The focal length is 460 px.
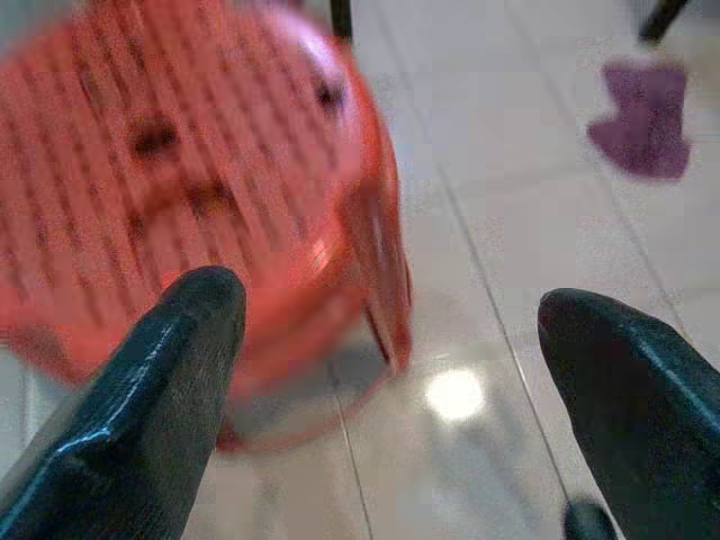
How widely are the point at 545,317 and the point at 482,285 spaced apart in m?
0.693

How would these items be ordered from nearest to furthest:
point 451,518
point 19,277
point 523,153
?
1. point 19,277
2. point 451,518
3. point 523,153

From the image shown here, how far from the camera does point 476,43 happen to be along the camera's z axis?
92.8 centimetres

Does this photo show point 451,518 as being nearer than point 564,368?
No

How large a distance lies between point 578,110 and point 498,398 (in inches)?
22.45

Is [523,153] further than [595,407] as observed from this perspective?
Yes

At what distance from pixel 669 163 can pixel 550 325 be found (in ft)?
3.067

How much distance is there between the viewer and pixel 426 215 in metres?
0.818

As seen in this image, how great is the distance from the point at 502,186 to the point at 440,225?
0.459 feet

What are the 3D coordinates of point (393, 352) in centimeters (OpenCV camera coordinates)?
(3.4, 9.7, 54.8)

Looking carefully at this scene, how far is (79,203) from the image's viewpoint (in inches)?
11.87

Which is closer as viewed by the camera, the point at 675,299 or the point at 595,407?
the point at 595,407

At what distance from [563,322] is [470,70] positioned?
0.929 meters

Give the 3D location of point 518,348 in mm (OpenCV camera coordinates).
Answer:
(248, 123, 740)

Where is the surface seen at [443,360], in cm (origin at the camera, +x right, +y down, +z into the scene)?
(12.7, 14.3, 73.8)

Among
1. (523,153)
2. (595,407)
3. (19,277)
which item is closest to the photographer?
(595,407)

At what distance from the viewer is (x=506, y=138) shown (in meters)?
0.862

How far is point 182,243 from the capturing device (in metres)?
0.292

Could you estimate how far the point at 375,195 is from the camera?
31.1cm

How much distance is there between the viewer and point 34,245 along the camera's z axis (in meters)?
0.293

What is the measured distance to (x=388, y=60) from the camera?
920mm

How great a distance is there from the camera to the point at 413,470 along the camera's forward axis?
2.264 feet

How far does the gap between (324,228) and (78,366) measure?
0.166 metres
